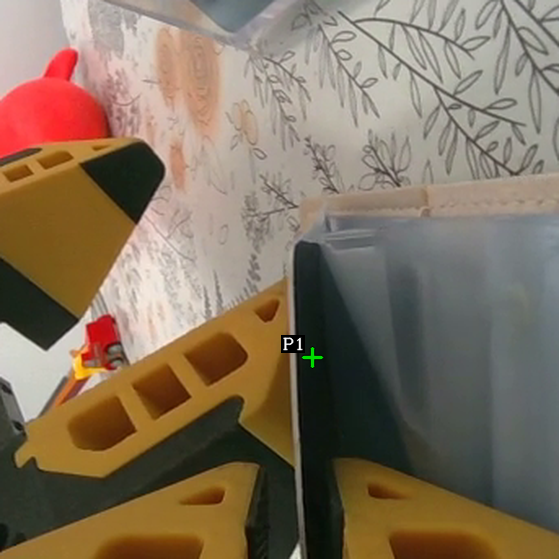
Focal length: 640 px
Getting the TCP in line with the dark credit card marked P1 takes 0.1 in right and 0.2 in up.
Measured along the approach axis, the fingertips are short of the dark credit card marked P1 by 1.0 in.
